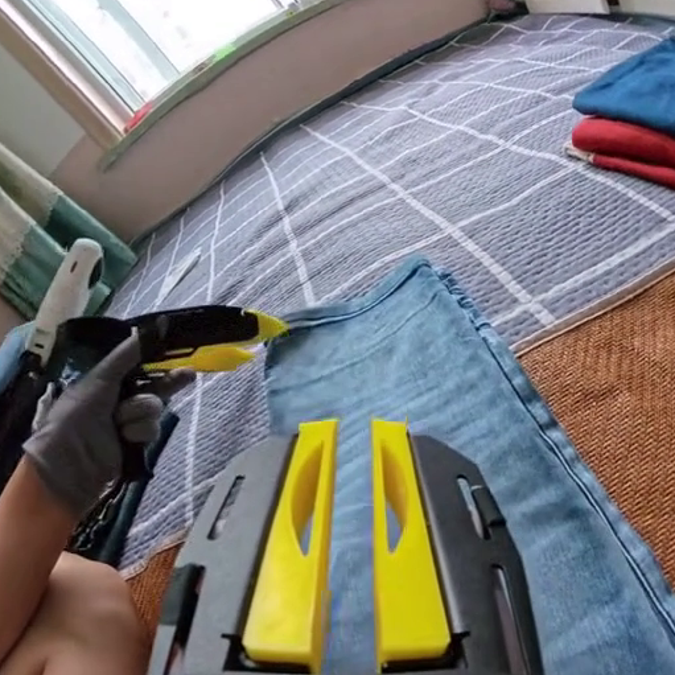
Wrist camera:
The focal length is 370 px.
does pixel (x=119, y=185) sit further than 510 millimetres away from the lens
Answer: yep
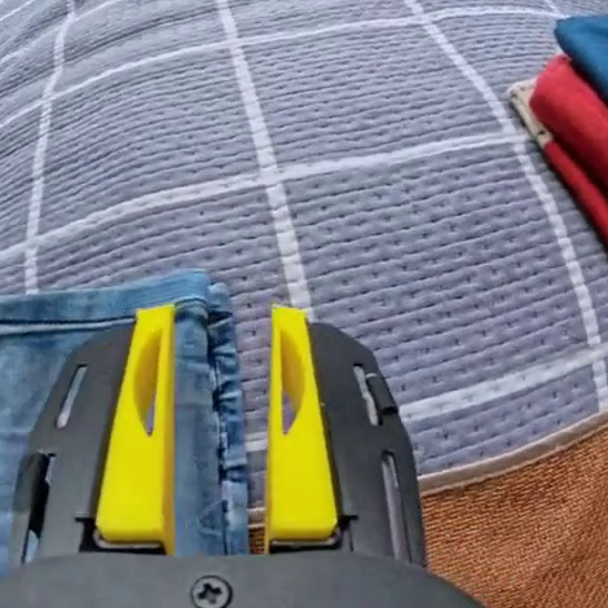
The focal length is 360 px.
does pixel (x=0, y=406) sit further than 100 millimetres away from the lens
Answer: yep
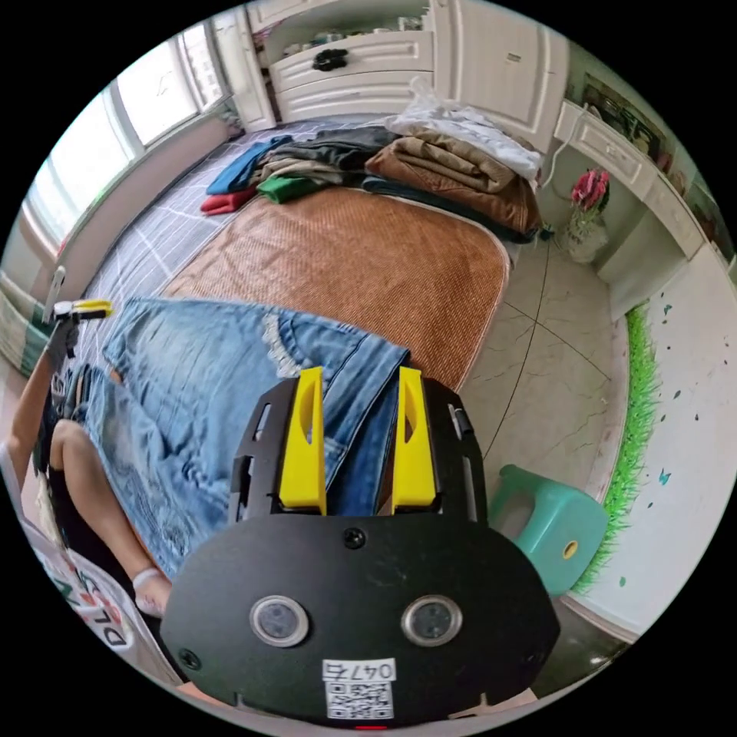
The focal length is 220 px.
does pixel (x=251, y=305) sit further than 610 millimetres away from the lens
Answer: nope
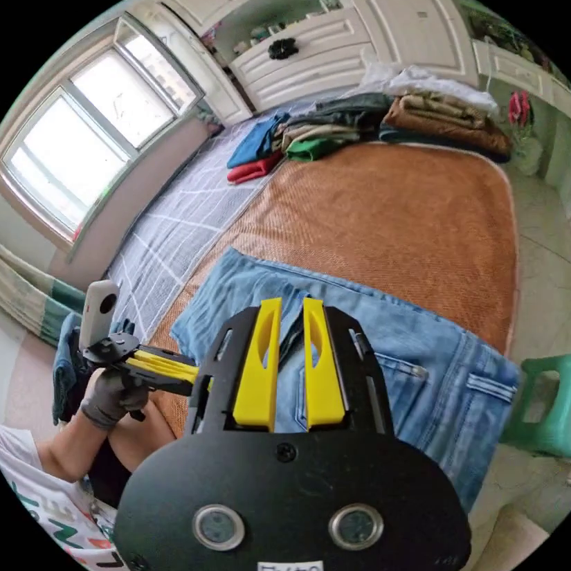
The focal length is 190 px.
does pixel (x=229, y=361) sit further than 40 millimetres away from the lens
Answer: yep
